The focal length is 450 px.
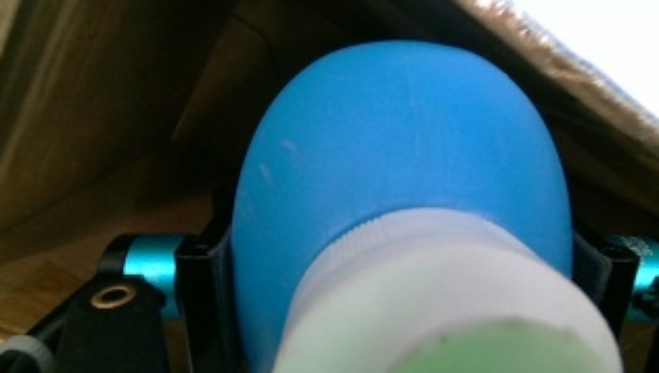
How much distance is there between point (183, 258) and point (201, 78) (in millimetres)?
166

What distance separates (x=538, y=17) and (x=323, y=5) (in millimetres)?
106

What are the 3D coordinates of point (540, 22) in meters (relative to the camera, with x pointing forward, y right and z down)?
(0.222, 0.104, -0.081)

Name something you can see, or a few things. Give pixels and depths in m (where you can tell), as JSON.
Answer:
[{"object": "blue bottle", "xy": [404, 202], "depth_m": 0.072}, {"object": "white cap", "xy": [446, 359]}]

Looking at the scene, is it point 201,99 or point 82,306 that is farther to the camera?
point 201,99

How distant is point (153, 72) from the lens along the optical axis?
6.15 inches

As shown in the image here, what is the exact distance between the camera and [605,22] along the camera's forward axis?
8.67 inches

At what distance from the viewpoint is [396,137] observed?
0.250ft

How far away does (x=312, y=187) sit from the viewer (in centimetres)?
7.7

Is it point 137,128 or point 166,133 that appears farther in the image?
point 166,133

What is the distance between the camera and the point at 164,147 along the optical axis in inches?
8.48

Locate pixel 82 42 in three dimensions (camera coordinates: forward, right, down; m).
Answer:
(0.097, -0.052, -0.030)

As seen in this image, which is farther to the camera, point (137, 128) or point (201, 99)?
point (201, 99)

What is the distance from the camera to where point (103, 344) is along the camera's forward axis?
62mm

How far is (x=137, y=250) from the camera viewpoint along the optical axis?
0.084 metres

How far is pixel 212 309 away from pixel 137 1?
7.9cm

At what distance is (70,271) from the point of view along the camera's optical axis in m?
0.110
